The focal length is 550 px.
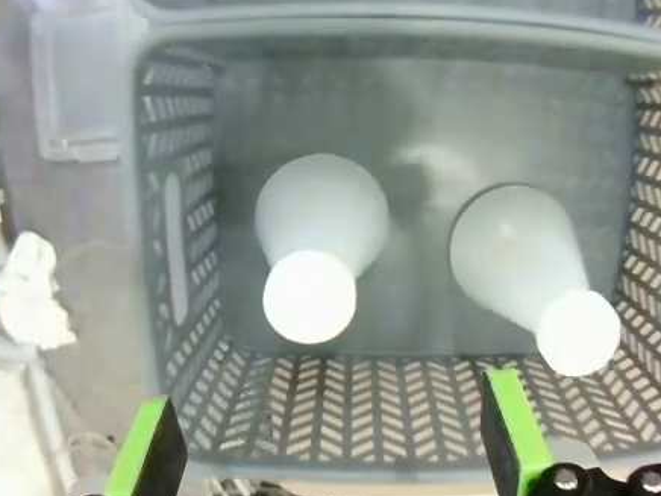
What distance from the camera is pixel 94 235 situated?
50.88 inches

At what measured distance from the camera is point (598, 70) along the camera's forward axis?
1.046 feet

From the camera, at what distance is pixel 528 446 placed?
108 millimetres

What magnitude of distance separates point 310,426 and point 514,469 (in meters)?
0.215

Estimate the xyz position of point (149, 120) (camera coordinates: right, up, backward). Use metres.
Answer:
(-0.083, 0.060, -0.242)

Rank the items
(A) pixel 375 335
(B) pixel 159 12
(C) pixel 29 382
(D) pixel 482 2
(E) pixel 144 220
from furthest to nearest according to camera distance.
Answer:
(C) pixel 29 382, (A) pixel 375 335, (D) pixel 482 2, (E) pixel 144 220, (B) pixel 159 12

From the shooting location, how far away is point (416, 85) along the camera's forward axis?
1.092ft

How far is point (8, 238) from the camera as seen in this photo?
4.173 feet

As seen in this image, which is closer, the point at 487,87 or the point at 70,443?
the point at 487,87

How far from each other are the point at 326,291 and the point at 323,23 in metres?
0.109

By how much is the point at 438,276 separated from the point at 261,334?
0.130 m

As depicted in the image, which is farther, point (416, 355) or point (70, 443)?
point (70, 443)

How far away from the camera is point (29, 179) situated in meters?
1.257

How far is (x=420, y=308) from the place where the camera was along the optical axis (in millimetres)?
375

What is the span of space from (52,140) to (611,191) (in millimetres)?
1240

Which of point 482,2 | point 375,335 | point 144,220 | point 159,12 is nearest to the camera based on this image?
point 159,12

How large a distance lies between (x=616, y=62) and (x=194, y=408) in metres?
0.307

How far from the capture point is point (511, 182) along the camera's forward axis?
13.68 inches

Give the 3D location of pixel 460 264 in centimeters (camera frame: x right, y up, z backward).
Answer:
(8.3, -1.1, -34.4)

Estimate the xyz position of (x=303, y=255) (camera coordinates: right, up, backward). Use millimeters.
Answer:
(-11, -3, -225)

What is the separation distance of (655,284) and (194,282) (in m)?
0.291

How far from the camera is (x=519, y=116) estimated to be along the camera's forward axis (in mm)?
334

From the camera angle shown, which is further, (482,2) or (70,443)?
(70,443)
